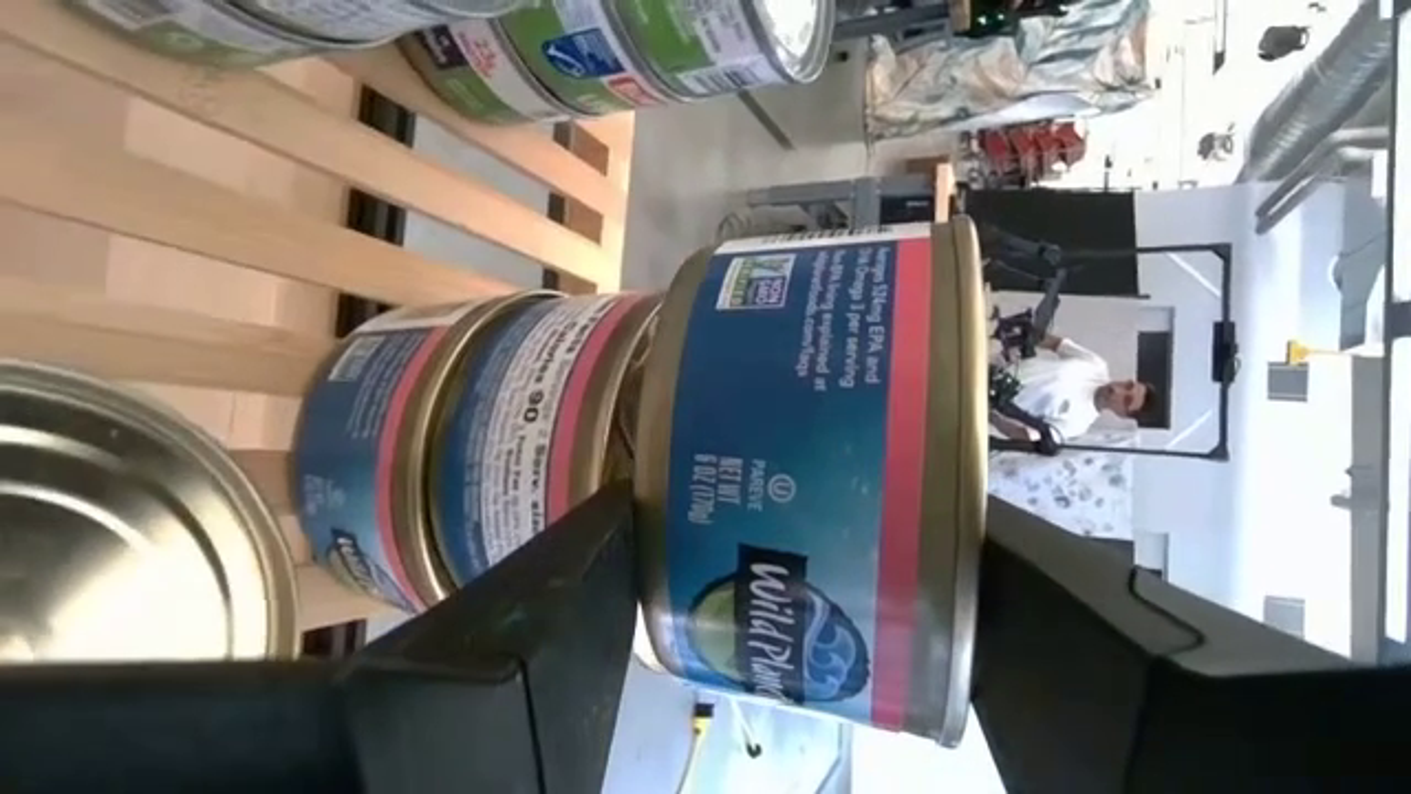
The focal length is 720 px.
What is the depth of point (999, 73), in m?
3.696
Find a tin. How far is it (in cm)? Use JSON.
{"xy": [810, 484], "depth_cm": 9.0}
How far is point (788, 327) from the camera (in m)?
0.096
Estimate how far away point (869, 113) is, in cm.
399.8
